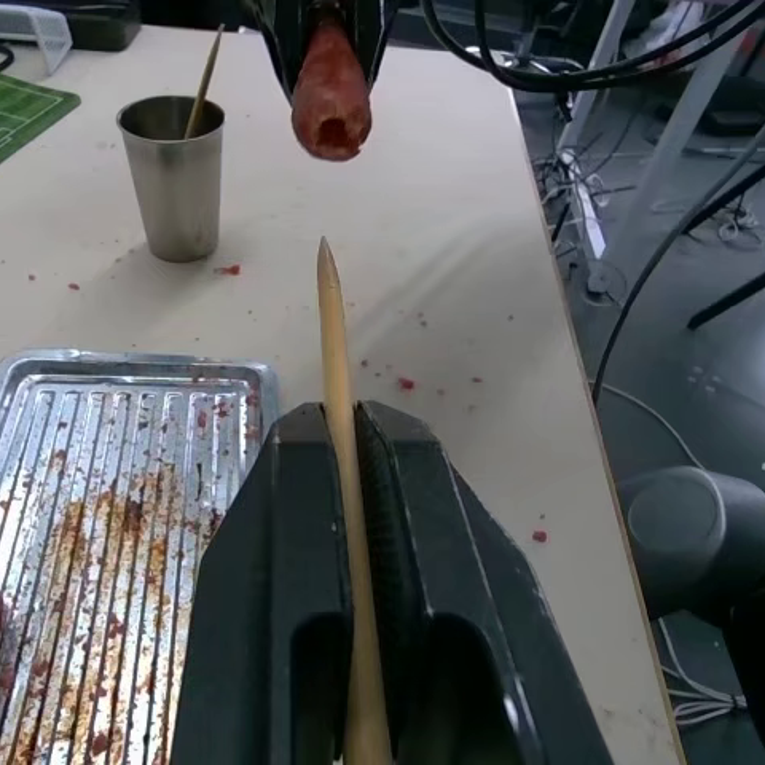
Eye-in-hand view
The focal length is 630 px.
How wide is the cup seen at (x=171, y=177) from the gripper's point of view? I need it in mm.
around 49 millimeters
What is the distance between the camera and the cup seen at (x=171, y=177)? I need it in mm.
around 343 millimeters
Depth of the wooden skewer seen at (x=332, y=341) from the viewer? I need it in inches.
around 4.4 inches
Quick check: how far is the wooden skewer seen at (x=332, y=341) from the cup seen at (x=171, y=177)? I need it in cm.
around 26.5 centimeters
